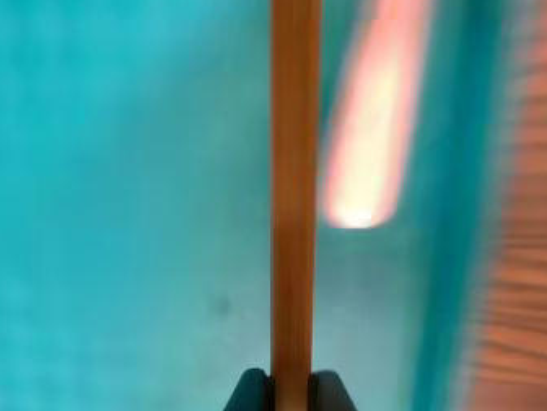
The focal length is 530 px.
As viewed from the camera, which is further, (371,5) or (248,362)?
(248,362)

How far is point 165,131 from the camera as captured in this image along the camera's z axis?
0.187 meters

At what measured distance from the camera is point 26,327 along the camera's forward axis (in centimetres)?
22.1

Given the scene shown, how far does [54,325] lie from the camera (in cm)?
21.9

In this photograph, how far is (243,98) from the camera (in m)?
0.179

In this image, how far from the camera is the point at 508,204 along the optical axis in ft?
0.586

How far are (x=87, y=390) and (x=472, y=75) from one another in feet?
0.643

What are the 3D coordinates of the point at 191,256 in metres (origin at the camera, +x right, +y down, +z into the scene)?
(-0.031, 0.019, 0.200)

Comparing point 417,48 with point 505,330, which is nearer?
point 417,48

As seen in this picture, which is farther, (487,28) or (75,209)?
(75,209)

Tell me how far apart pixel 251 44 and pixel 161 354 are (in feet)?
0.414

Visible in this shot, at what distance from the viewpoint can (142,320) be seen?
21.2 cm

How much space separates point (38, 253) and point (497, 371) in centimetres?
18.4

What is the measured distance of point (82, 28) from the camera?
7.13 inches

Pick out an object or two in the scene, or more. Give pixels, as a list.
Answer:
- thin stick (293, 160)

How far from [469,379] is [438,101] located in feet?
0.350

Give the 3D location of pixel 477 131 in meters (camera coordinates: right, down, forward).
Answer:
(0.068, -0.025, 0.173)

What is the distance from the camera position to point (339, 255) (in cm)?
19.3
